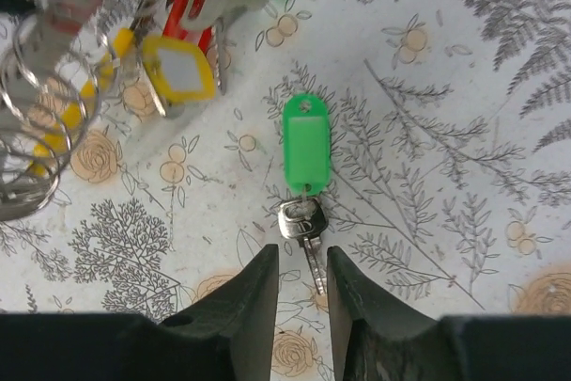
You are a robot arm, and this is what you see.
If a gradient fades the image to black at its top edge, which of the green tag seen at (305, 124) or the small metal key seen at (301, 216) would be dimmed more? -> the green tag
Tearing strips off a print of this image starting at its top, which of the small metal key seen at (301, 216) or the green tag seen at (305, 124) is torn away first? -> the green tag
